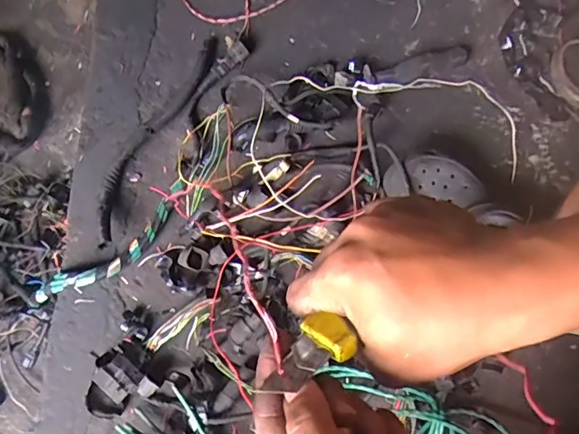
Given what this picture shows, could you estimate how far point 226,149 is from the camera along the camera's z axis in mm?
816

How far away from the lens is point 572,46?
0.798 metres

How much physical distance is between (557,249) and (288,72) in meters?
0.723

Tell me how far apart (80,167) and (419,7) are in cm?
66.1

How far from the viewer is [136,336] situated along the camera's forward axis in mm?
773

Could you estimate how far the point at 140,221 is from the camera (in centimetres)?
83.2

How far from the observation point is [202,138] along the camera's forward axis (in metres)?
0.856

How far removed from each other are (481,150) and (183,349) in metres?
0.584

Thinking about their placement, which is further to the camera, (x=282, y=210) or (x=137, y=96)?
(x=137, y=96)

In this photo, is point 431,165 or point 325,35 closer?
point 431,165

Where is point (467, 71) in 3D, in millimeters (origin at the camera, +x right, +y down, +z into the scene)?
(307, -250, 865)

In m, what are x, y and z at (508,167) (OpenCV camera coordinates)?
(0.362, -0.082, 0.831)

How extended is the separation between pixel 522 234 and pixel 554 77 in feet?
2.414

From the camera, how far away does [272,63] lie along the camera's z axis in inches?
36.93

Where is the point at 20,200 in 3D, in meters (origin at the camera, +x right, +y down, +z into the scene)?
(-0.578, -0.035, 1.080)

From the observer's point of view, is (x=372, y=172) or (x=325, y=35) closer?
(x=372, y=172)

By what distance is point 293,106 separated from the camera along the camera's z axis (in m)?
0.843

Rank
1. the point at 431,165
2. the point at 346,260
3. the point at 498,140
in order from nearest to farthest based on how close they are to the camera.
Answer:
1. the point at 346,260
2. the point at 431,165
3. the point at 498,140

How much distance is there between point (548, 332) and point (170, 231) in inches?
26.70

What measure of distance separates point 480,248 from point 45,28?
3.752 feet

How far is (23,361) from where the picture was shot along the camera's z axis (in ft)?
3.456

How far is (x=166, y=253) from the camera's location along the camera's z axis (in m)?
0.804

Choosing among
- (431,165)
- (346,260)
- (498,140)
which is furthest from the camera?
(498,140)
